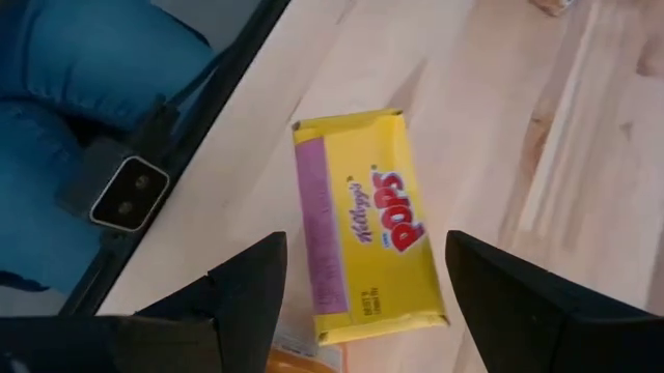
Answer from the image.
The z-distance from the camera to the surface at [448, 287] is 21.8 cm.
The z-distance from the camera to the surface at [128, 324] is 3.8 cm.
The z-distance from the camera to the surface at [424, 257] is 10.1 cm.
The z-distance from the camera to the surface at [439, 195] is 23.5 cm.
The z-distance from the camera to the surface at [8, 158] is 43.5 cm.
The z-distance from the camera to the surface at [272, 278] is 8.8 cm.
